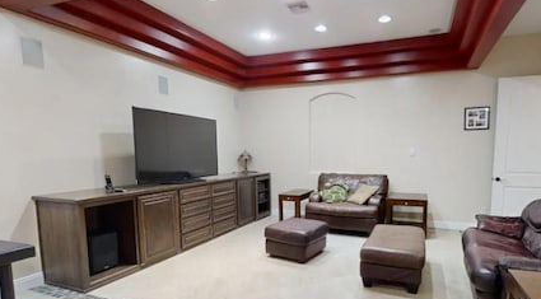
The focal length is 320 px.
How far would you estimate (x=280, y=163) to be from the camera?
20.7 feet

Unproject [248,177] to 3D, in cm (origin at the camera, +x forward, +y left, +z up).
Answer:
(564, 33, -50)

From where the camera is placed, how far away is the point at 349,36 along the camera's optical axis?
4.84 m

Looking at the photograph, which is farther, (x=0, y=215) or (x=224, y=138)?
(x=224, y=138)

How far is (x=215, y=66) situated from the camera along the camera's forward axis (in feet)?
18.7

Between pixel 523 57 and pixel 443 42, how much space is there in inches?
46.6

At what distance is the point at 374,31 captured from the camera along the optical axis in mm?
4601

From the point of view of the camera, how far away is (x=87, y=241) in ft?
10.8

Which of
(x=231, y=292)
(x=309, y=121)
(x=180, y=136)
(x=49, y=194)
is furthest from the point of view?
(x=309, y=121)

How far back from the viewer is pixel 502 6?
8.38 ft

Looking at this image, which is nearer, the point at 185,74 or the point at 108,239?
the point at 108,239

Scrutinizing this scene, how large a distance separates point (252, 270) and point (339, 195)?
2167 millimetres

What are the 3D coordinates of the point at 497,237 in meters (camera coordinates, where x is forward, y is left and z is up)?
(2.82, -2.24, -0.86)

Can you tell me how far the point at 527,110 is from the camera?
411cm

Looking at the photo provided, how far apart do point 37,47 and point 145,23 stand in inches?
48.6

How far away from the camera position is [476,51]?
3.83m

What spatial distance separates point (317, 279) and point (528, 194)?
3.44 metres

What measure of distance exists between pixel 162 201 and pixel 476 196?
457cm

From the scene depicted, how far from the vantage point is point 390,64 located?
5128 mm

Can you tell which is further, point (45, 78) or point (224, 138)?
point (224, 138)

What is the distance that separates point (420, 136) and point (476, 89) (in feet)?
3.55

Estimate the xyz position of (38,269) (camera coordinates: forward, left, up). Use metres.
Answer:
(3.42, 2.21, -1.18)

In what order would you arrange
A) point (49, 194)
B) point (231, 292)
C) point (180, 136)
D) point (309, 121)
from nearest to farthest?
point (231, 292), point (49, 194), point (180, 136), point (309, 121)
